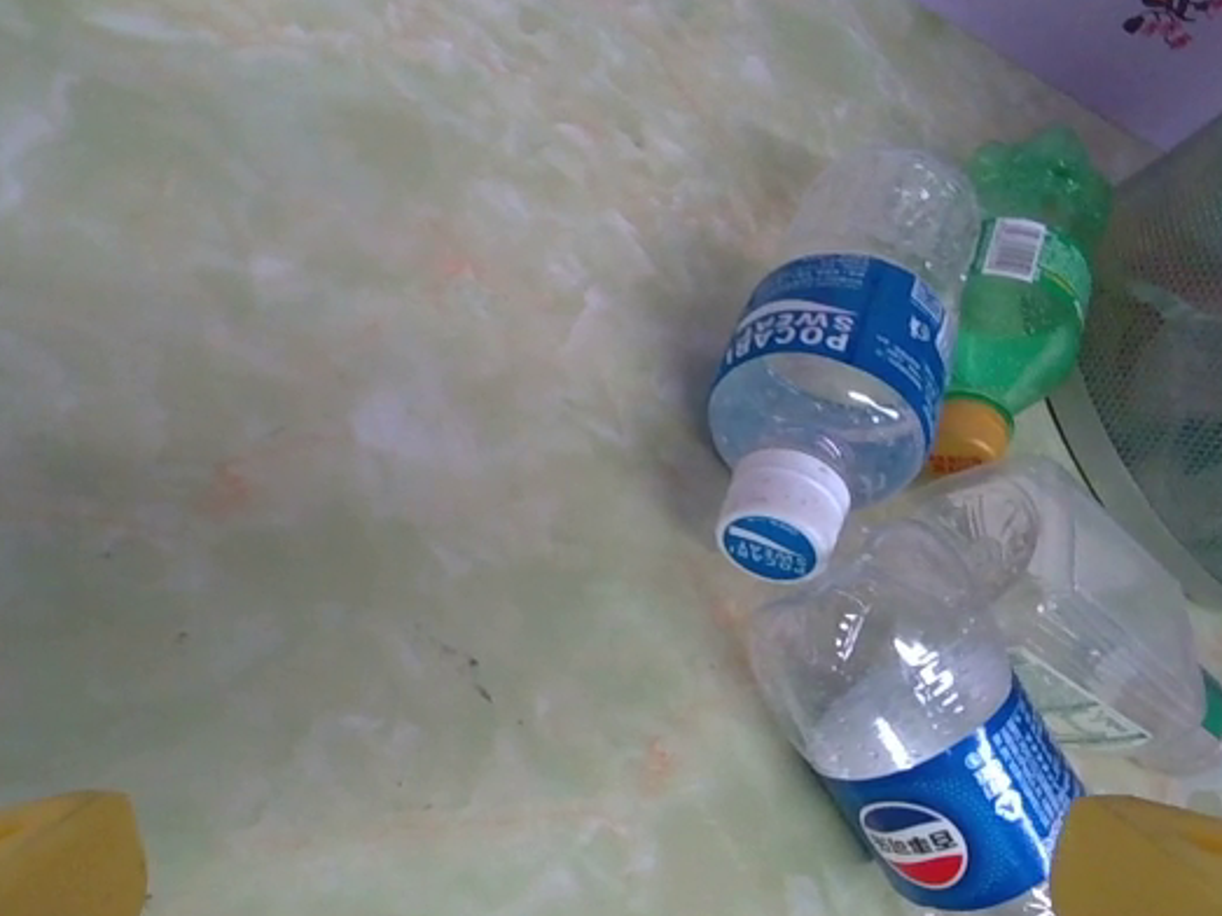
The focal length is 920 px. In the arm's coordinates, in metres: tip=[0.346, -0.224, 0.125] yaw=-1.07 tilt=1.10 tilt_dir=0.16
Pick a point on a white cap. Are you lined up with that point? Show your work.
White cap: at (783, 510)
Going straight down, the gripper lands at: (286, 865)
Error right in the picture ≈ 0.094 m
Error up in the picture ≈ 0.084 m
Picture right, in the arm's axes = (cos(yaw), sin(yaw)) = (cos(-1.07), sin(-1.07)) = (0.480, -0.877)
Picture up, in the arm's axes = (-sin(yaw), cos(yaw)) = (0.877, 0.480)
Move = error right × picture right + error up × picture up = 0.094 × (0.480, -0.877) + 0.084 × (0.877, 0.480) = (0.119, -0.042) m
New position = tip + move = (0.346, -0.224) + (0.119, -0.042) = (0.465, -0.266) m
Length of the move = √(0.119² + (-0.042)²) = 0.126 m
Lined up (within 0.02 m)? 0.126 ≥ 0.02, so no
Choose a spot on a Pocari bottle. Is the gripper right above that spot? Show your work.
Pocari bottle: at (825, 398)
Going straight down, the gripper lands at: (286, 865)
Error right in the picture ≈ 0.105 m
Error up in the picture ≈ 0.116 m
Picture right, in the arm's axes = (cos(yaw), sin(yaw)) = (cos(-1.07), sin(-1.07)) = (0.480, -0.877)
Picture up, in the arm's axes = (-sin(yaw), cos(yaw)) = (0.877, 0.480)
Move = error right × picture right + error up × picture up = 0.105 × (0.480, -0.877) + 0.116 × (0.877, 0.480) = (0.152, -0.036) m
New position = tip + move = (0.346, -0.224) + (0.152, -0.036) = (0.498, -0.260) m
Length of the move = √(0.152² + (-0.036)²) = 0.156 m
Lined up (within 0.02 m)? 0.156 ≥ 0.02, so no
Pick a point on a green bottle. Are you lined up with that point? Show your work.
Green bottle: at (1043, 195)
Going straight down, the gripper lands at: (286, 865)
Error right in the picture ≈ 0.228 m
Error up in the picture ≈ 0.250 m
Picture right, in the arm's axes = (cos(yaw), sin(yaw)) = (cos(-1.07), sin(-1.07)) = (0.480, -0.877)
Picture up, in the arm's axes = (-sin(yaw), cos(yaw)) = (0.877, 0.480)
Move = error right × picture right + error up × picture up = 0.228 × (0.480, -0.877) + 0.250 × (0.877, 0.480) = (0.329, -0.080) m
New position = tip + move = (0.346, -0.224) + (0.329, -0.080) = (0.675, -0.304) m
Length of the move = √(0.329² + (-0.080)²) = 0.339 m
Lined up (within 0.02 m)? 0.339 ≥ 0.02, so no
